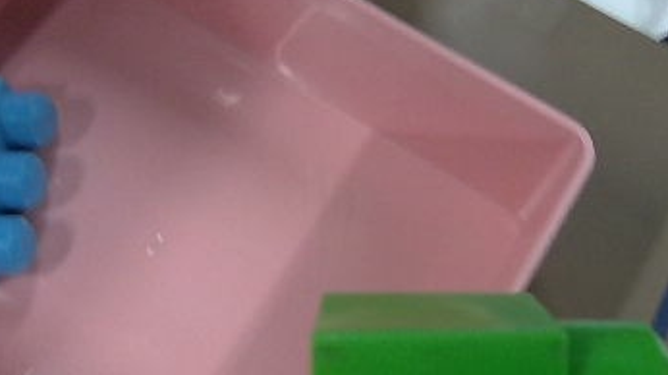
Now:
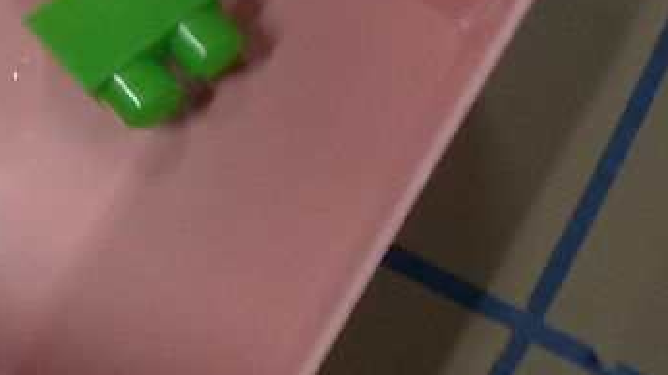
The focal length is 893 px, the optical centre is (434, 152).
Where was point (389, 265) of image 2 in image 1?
out of view
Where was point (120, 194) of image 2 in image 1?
[226, 353]
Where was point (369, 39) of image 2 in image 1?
[442, 227]
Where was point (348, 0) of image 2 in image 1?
[424, 195]
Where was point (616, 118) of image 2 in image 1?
[654, 299]
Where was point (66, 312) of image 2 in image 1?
out of view
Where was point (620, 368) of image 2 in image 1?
out of view
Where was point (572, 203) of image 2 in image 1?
out of view
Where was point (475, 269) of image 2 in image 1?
out of view
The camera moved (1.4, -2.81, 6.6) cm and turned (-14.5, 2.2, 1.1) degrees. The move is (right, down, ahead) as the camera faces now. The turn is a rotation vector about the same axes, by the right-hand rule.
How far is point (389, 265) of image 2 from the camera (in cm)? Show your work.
Same point in image 1: out of view, so can't triangulate
Depth ≈ 37.2 cm
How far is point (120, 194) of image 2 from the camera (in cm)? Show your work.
Same point in image 1: (226, 353)
Lens distortion: small
With the camera's turn undone = (226, 353) rotated by (14.5, -2.2, -1.1) degrees = (197, 129)
Shift in x = 197 - 120 = 77 px
Pixels from centre = 197 - 434 = -237 px
Depth = (focal length · move right - pixels from centre · move ahead) / shift = (893 · 1.4 - (-237) · 6.6) / 77 = (1250.2 - (-1564.2)) / 77 = 2814.4 / 77 = 36.6 cm
